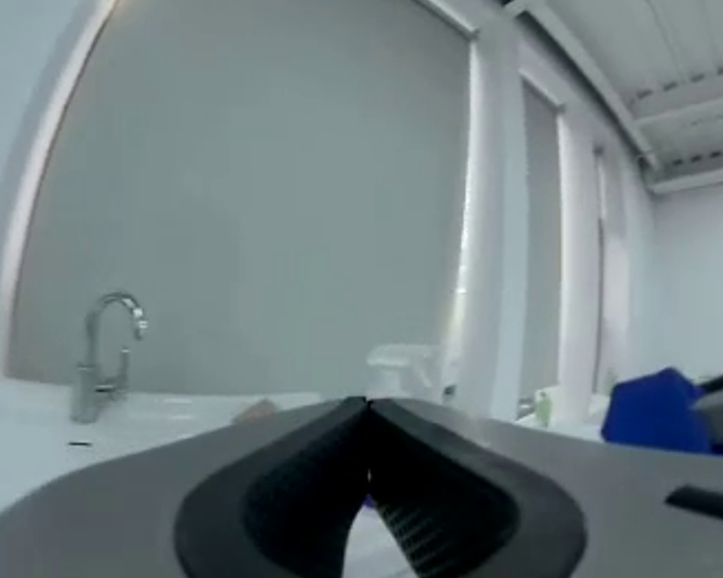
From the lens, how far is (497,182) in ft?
4.563

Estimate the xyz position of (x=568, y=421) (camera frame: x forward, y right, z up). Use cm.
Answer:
(179.9, 123.6, -83.3)

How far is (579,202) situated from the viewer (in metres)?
2.037

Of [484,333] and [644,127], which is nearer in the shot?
[484,333]

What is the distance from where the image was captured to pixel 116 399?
0.584m

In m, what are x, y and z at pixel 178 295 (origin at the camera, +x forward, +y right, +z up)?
(0.834, -0.486, -0.026)

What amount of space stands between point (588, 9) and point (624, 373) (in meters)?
2.696

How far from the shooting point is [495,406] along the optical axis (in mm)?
1327

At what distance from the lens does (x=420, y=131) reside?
51.21 inches

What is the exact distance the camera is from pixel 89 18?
22.92 inches

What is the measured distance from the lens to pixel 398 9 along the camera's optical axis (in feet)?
4.032

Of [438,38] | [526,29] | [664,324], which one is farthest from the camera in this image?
[664,324]

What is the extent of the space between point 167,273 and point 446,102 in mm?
1375

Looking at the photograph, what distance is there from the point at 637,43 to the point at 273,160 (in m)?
2.662

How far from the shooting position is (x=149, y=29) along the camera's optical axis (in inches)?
28.25

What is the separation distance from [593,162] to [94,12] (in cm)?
303.3

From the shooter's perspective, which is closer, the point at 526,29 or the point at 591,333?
the point at 526,29

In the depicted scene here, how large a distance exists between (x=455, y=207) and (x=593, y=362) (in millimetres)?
1476

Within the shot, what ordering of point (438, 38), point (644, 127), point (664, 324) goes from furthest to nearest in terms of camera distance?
1. point (664, 324)
2. point (644, 127)
3. point (438, 38)

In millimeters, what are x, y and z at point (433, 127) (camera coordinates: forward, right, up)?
(1346, 320, 710)

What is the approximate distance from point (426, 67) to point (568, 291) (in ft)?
5.439

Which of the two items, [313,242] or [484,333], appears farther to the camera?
[484,333]

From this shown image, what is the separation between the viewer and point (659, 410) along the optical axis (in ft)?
0.509
